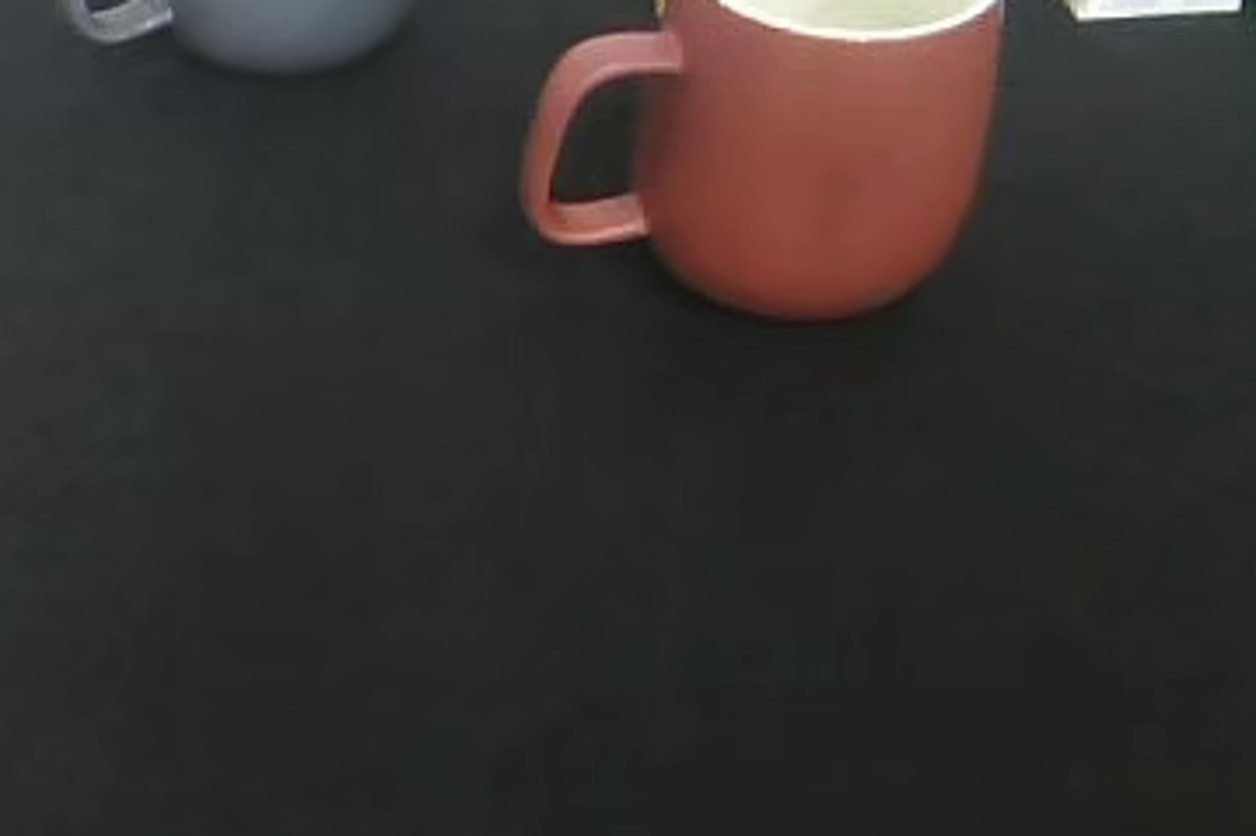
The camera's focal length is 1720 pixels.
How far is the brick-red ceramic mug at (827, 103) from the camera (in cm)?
42.0
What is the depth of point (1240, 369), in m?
0.427
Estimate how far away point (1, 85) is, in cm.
52.5
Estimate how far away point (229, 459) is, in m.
0.407
